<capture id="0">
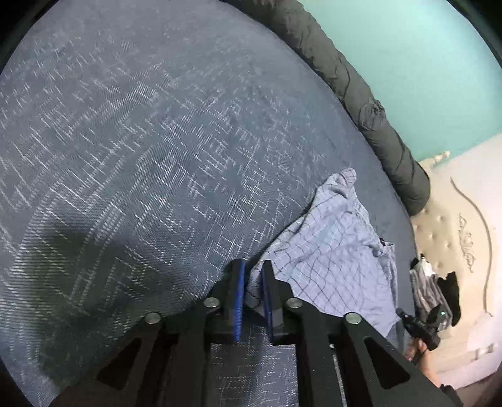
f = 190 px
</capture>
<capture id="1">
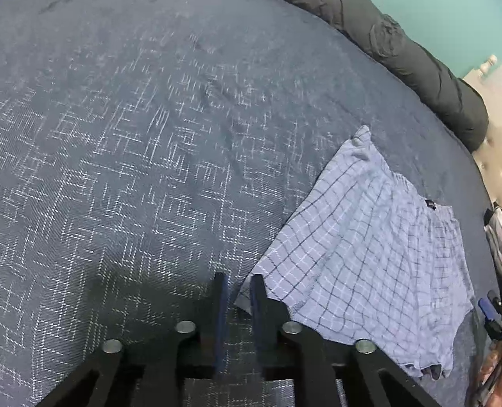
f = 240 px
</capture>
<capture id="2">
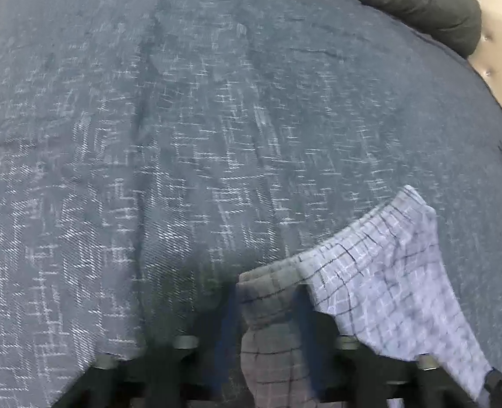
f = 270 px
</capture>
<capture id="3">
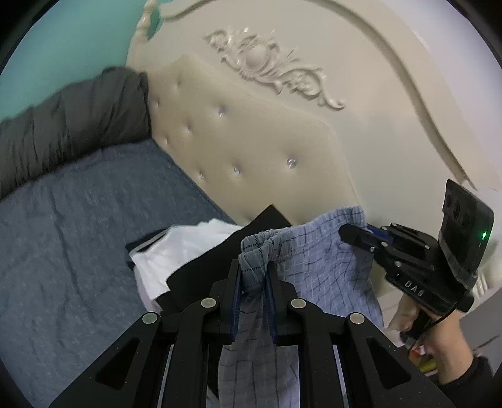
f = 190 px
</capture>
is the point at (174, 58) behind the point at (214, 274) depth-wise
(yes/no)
yes

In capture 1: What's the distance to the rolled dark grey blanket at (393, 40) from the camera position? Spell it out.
fifty-nine centimetres

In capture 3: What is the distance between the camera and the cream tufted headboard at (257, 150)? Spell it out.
thirty-seven centimetres

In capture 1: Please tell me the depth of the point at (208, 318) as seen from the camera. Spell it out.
eight centimetres

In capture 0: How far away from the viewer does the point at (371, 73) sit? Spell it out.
seventy-five centimetres

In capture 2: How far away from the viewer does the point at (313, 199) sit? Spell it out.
twenty centimetres

